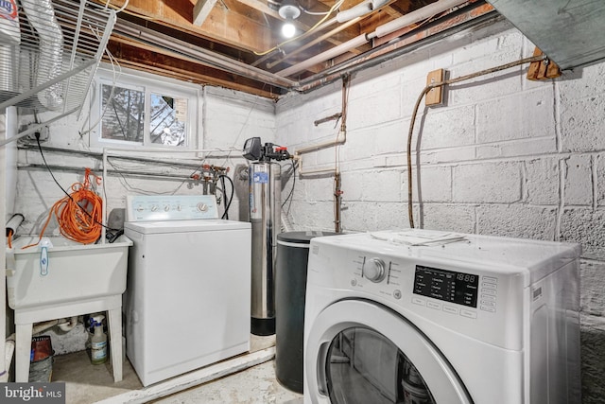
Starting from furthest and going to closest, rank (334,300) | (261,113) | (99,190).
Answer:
1. (261,113)
2. (99,190)
3. (334,300)

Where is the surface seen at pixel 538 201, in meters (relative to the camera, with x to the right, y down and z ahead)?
(1.08, 0.00, 1.35)

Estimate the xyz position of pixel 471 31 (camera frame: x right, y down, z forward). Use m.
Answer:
(0.89, -0.90, 1.57)

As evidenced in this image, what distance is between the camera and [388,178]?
6.46 feet

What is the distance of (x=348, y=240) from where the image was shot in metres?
1.15

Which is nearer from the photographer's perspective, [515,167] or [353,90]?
[515,167]

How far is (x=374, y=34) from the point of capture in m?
1.82

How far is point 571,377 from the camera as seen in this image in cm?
106

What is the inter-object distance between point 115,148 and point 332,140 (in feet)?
5.28

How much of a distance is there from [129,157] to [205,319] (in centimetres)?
134

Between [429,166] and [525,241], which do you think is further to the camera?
[429,166]

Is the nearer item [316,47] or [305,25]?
[305,25]

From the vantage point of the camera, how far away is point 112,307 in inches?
67.4

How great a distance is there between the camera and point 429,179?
1749 millimetres

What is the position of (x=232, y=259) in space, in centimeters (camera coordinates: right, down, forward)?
(-46, 37, 193)

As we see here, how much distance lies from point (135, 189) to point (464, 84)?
233 cm

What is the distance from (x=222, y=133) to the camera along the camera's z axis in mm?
2686

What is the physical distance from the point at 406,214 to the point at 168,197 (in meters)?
1.64

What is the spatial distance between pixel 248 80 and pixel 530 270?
265 cm

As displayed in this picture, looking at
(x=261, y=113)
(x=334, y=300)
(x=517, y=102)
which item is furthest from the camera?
(x=261, y=113)

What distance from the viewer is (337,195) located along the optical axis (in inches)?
89.5

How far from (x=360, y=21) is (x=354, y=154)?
904mm

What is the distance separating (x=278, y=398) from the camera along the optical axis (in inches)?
63.1
